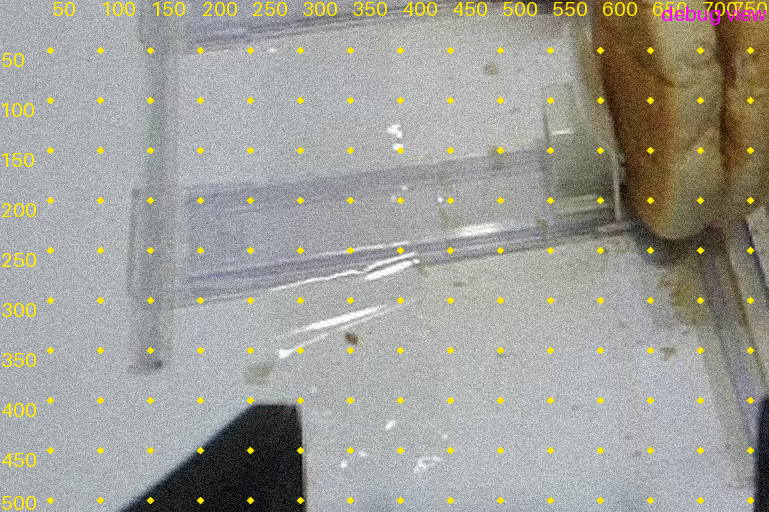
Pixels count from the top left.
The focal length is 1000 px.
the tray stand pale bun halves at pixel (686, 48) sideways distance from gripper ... right 3.9 cm
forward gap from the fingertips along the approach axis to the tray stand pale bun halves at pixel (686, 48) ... 13.8 cm
